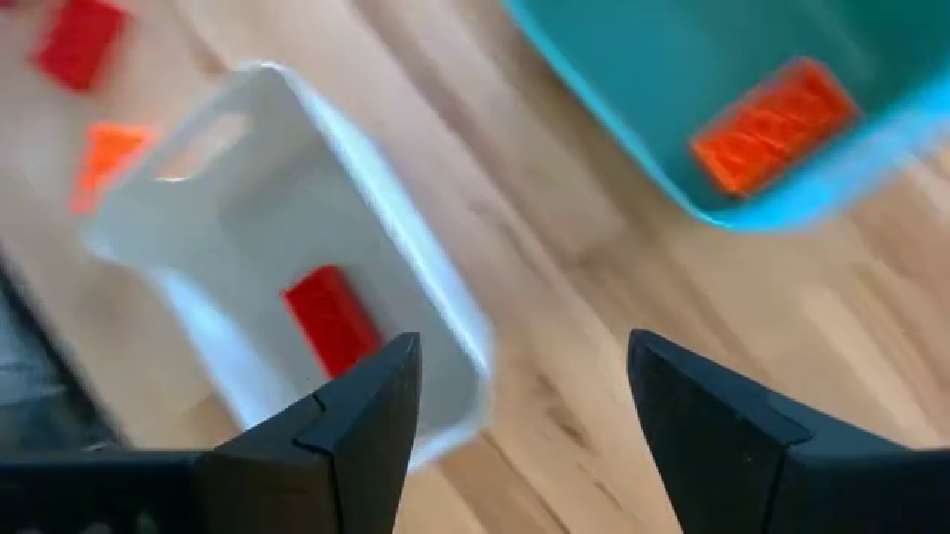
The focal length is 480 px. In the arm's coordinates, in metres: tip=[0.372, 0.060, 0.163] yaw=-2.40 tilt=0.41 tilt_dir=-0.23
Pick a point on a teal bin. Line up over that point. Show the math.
Teal bin: at (661, 60)
Where the gripper would land: (574, 295)
Error right in the image ≈ 0.046 m
Error up in the image ≈ 0.129 m
Image right, in the arm's axes = (cos(yaw), sin(yaw)) = (cos(-2.40), sin(-2.40)) = (-0.737, -0.675)
Image up, in the arm's axes = (-sin(yaw), cos(yaw)) = (0.675, -0.737)
Move = error right * image right + error up * image up = 0.046 * (-0.737, -0.675) + 0.129 * (0.675, -0.737) = (0.053, -0.126) m
Goal = tip + move = (0.372, 0.060) + (0.053, -0.126) = (0.425, -0.066) m
Length of the move = sqrt(0.053^2 + (-0.126)^2) = 0.137 m
Already lined up (within 0.02 m)? 0.137 >= 0.02, so no
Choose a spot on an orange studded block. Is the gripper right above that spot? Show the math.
Orange studded block: at (796, 111)
Where the gripper would land: (574, 295)
Error right in the image ≈ 0.111 m
Error up in the image ≈ 0.096 m
Image right, in the arm's axes = (cos(yaw), sin(yaw)) = (cos(-2.40), sin(-2.40)) = (-0.737, -0.675)
Image up, in the arm's axes = (-sin(yaw), cos(yaw)) = (0.675, -0.737)
Move = error right * image right + error up * image up = 0.111 * (-0.737, -0.675) + 0.096 * (0.675, -0.737) = (-0.017, -0.146) m
Goal = tip + move = (0.372, 0.060) + (-0.017, -0.146) = (0.355, -0.086) m
Length of the move = sqrt((-0.017)^2 + (-0.146)^2) = 0.147 m
Lined up (within 0.02 m)? 0.147 >= 0.02, so no
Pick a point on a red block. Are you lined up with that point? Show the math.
Red block: at (342, 334)
Where the gripper would land: (574, 295)
Error right in the image ≈ -0.132 m
Error up in the image ≈ -0.024 m
Image right, in the arm's axes = (cos(yaw), sin(yaw)) = (cos(-2.40), sin(-2.40)) = (-0.737, -0.675)
Image up, in the arm's axes = (-sin(yaw), cos(yaw)) = (0.675, -0.737)
Move = error right * image right + error up * image up = -0.132 * (-0.737, -0.675) + (-0.024) * (0.675, -0.737) = (0.081, 0.107) m
Goal = tip + move = (0.372, 0.060) + (0.081, 0.107) = (0.453, 0.167) m
Length of the move = sqrt(0.081^2 + 0.107^2) = 0.134 m
Lined up (within 0.02 m)? 0.134 >= 0.02, so no
